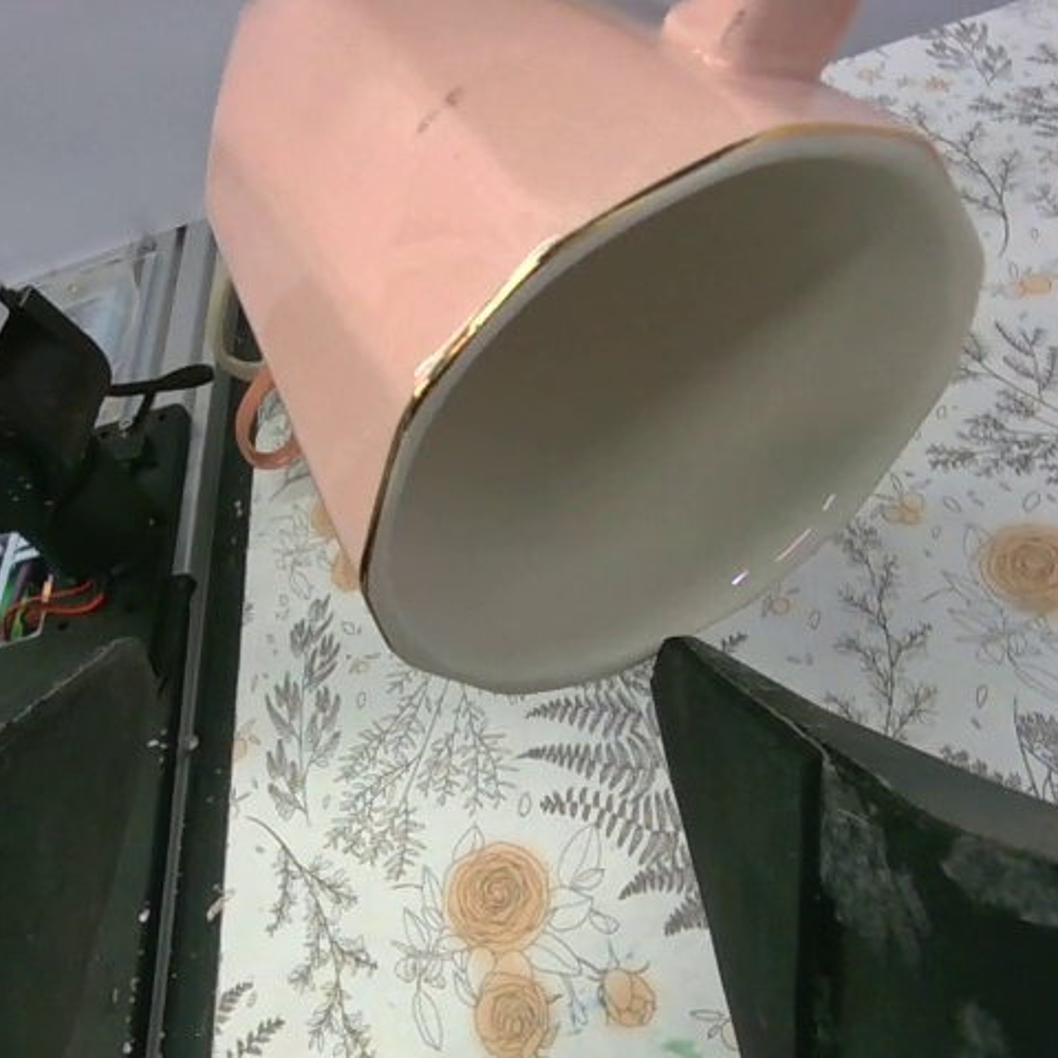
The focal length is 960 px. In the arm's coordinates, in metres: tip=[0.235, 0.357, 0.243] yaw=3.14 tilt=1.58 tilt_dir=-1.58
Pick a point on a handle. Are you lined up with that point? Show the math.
Handle: at (270, 461)
Spot straight below the gripper: (610, 1021)
Error right in the picture ~ -0.135 m
Error up in the picture ~ 0.275 m
Picture right, in the arm's axes = (cos(yaw), sin(yaw)) = (cos(3.14), sin(3.14)) = (-1.000, 0.002)
Picture up, in the arm's axes = (-sin(yaw), cos(yaw)) = (-0.002, -1.000)
Move = error right * picture right + error up * picture up = -0.135 * (-1.000, 0.002) + 0.275 * (-0.002, -1.000) = (0.134, -0.275) m
Goal = tip + move = (0.235, 0.357) + (0.134, -0.275) = (0.369, 0.082) m
Length of the move = sqrt(0.134**2 + (-0.275)**2) = 0.306 m
Lined up (within 0.02 m)? 0.306 >= 0.02, so no
